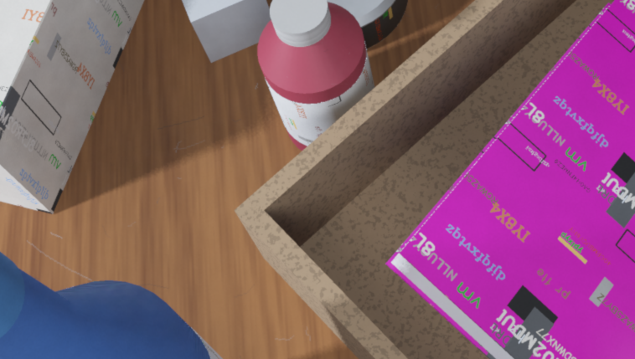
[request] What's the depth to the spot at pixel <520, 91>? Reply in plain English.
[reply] The spot at pixel <520, 91> sits about 23.9 inches away.
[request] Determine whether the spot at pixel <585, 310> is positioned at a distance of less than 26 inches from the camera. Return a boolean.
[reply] True
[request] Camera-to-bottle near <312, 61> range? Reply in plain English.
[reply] About 20.7 inches from the camera.
